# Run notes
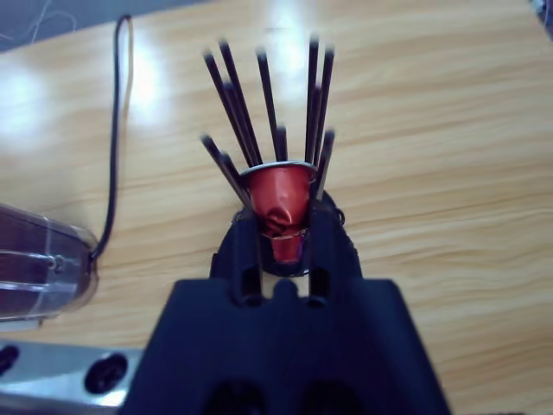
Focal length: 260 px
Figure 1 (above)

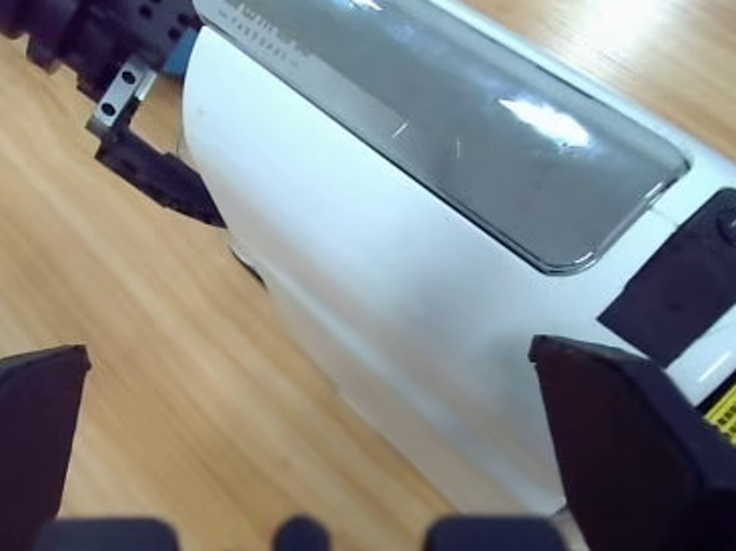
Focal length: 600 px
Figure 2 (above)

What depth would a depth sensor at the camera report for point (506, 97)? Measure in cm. 17.9 centimeters
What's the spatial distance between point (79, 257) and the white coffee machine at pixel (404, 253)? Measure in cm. 33.3 centimeters
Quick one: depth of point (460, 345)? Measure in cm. 17.6 centimeters
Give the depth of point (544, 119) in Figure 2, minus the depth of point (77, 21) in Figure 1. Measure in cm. -106.7 centimeters
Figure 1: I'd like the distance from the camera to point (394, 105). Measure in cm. 31.0 centimeters
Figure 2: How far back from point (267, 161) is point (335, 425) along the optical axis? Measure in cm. 15.4 centimeters
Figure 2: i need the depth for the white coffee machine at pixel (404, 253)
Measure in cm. 17.9 centimeters
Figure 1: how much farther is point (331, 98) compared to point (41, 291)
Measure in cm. 10.1 centimeters
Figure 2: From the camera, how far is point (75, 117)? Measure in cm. 48.4 centimeters
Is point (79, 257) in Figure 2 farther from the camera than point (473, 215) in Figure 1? Yes
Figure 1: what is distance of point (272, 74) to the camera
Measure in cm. 33.0 centimeters
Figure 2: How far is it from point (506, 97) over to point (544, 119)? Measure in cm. 1.2 centimeters
